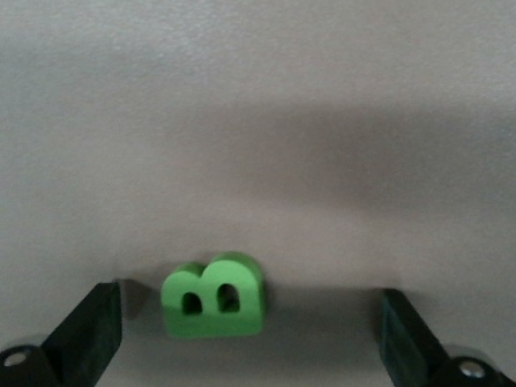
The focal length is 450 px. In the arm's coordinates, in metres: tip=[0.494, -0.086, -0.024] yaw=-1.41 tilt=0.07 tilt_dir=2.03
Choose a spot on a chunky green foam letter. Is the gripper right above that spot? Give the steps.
Chunky green foam letter: pixel (214, 300)
Going straight down, the gripper lands at: (252, 308)
Gap right in the picture ≈ -0.009 m
Gap up in the picture ≈ 0.016 m
Picture right, in the arm's axes = (cos(yaw), sin(yaw)) = (cos(-1.41), sin(-1.41)) = (0.160, -0.987)
Picture up, in the arm's axes = (-sin(yaw), cos(yaw)) = (0.987, 0.160)
Move = gap right * picture right + gap up * picture up = -0.009 * (0.160, -0.987) + 0.016 * (0.987, 0.160) = (0.014, 0.011) m
New position = tip + move = (0.494, -0.086) + (0.014, 0.011) = (0.508, -0.075) m
Length of the move = sqrt(0.014^2 + 0.011^2) = 0.018 m
Lined up (within 0.02 m)? 0.018 < 0.02, so yes
